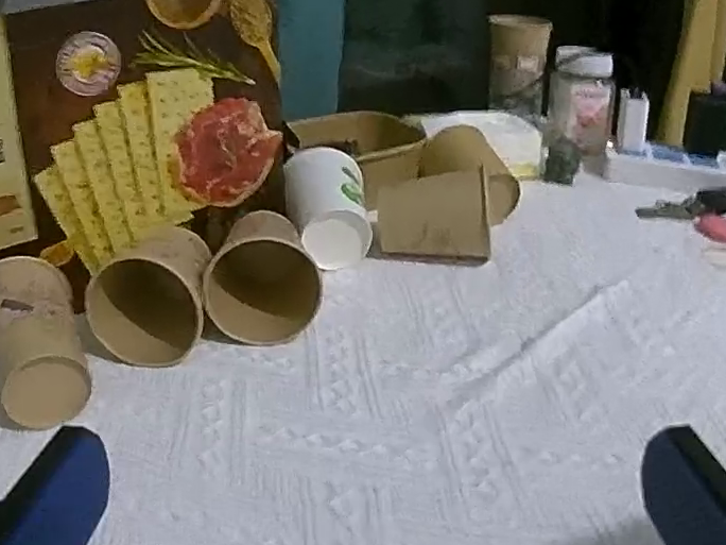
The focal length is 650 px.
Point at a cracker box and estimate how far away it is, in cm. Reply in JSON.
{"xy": [40, 136], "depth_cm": 37.7}
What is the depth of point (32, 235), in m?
0.396
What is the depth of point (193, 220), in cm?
47.6
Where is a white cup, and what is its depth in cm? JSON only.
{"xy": [328, 208], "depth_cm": 48.2}
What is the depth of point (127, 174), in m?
0.428
